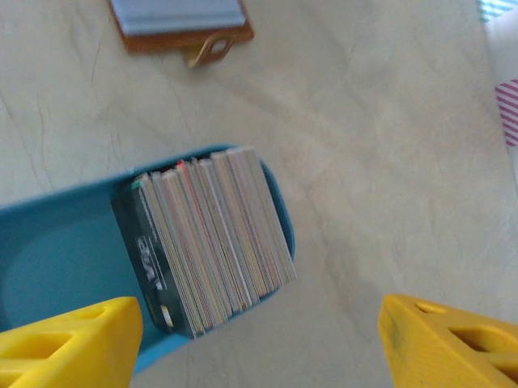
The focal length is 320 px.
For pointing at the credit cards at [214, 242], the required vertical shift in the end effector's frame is down.
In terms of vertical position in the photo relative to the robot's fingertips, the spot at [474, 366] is further down.
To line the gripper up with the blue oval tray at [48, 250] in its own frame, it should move 12cm left and 4cm down.
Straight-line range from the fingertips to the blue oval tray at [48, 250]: 15cm.
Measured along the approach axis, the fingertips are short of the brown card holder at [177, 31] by 19cm.
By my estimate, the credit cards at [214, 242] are 17cm from the camera.
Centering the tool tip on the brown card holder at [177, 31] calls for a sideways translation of 6cm left.
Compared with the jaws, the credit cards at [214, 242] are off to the left.
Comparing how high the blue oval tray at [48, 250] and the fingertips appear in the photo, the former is higher.
